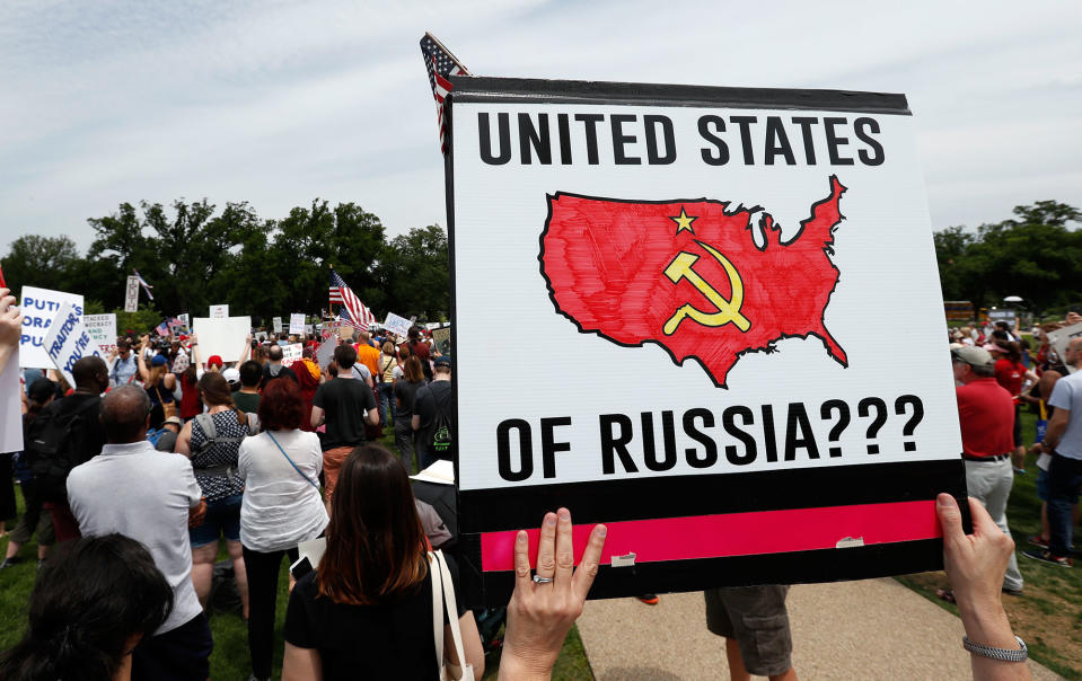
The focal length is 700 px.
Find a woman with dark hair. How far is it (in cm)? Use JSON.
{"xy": [217, 481], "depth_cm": 431.7}
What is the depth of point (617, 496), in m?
1.56
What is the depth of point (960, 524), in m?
1.61
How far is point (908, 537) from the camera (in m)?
1.62
